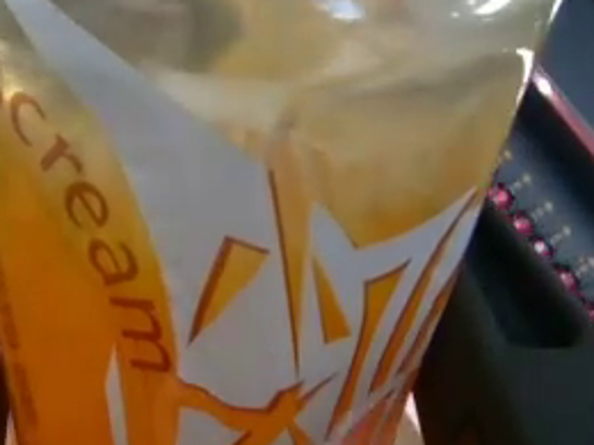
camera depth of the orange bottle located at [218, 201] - 65 mm
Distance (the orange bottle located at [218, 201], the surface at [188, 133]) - 7 mm
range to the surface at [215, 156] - 63 mm
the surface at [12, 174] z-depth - 66 mm
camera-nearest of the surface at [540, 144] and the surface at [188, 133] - The surface at [188, 133]
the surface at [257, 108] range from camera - 63 mm
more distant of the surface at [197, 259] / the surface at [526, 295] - The surface at [526, 295]
